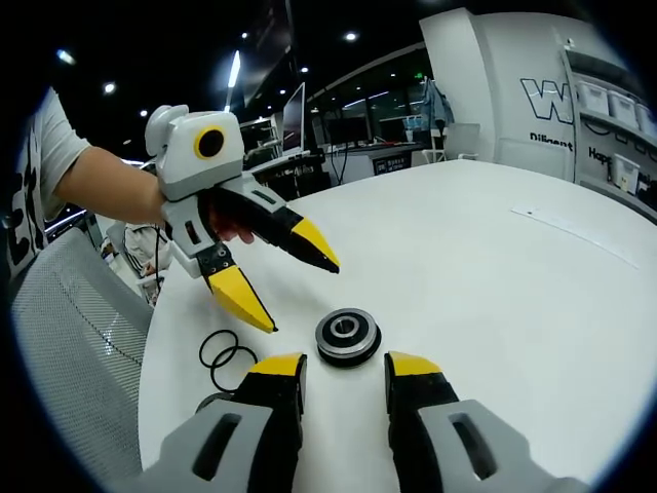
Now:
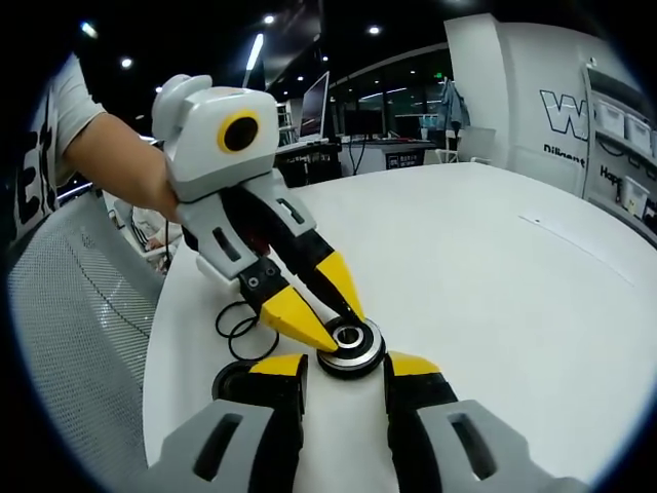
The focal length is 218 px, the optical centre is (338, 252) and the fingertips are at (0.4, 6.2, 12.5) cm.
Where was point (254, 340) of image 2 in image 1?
[235, 370]
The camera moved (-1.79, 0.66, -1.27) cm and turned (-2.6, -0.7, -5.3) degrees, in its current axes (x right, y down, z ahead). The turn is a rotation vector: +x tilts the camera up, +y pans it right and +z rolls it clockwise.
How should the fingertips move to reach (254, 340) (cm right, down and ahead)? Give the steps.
Match in image 1: (235, 370)
Lens distortion: too large to triangulate
Estimated depth ≈ 15.3 cm
Right of the camera ≈ -6.6 cm
Down from the camera ≈ 6.9 cm
From the fingertips = (right, down, depth) − fingertips = (-6.6, 6.9, 15.3) − (0.4, 6.2, 12.5) = (-7.0, 0.7, 2.8) cm
Between the fingers? no
